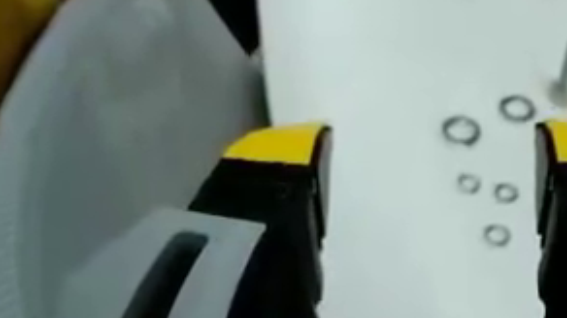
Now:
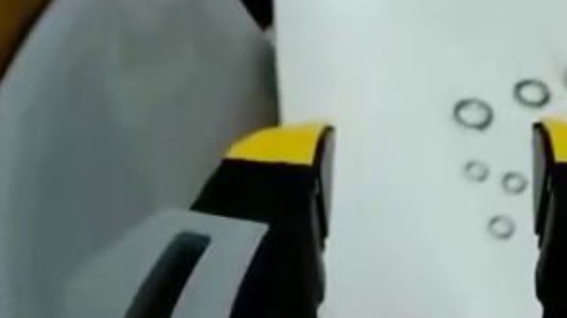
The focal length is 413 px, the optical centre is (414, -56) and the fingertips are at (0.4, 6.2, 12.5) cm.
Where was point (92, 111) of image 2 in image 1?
[87, 135]
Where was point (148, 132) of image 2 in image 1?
[139, 157]
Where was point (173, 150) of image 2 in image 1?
[167, 172]
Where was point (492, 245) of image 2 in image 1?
[487, 253]
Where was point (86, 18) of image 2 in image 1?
[82, 43]
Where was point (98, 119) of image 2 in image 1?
[92, 143]
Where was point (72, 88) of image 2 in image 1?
[68, 112]
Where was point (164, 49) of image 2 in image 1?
[151, 77]
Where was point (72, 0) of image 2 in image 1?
[68, 26]
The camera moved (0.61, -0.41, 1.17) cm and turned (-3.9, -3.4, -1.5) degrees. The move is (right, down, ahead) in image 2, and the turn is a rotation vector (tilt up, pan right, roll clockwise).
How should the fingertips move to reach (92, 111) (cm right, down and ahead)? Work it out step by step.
Same point in image 1: (87, 135)
Lens distortion: too large to triangulate
Depth by eye: about 17.8 cm
Right of the camera: about -19.5 cm
Down from the camera: about 10.1 cm
From the fingertips = (right, down, depth) - fingertips = (-19.5, 10.1, 17.8) - (0.4, 6.2, 12.5) = (-19.9, 3.9, 5.3) cm
Between the fingers? no
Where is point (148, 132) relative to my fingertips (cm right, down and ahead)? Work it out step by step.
Same point in image 1: (139, 157)
Lens distortion: too large to triangulate
Depth by eye: about 21.2 cm
Right of the camera: about -17.7 cm
Down from the camera: about 12.5 cm
From the fingertips = (right, down, depth) - fingertips = (-17.7, 12.5, 21.2) - (0.4, 6.2, 12.5) = (-18.1, 6.3, 8.7) cm
Between the fingers? no
